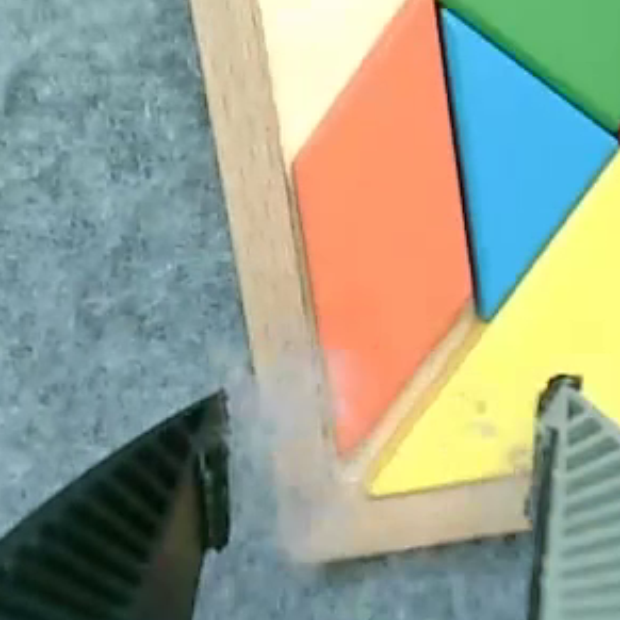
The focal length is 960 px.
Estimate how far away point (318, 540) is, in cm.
15.8
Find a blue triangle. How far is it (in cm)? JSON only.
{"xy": [529, 152], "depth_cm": 14.8}
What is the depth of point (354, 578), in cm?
16.7
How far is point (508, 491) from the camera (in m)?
0.16
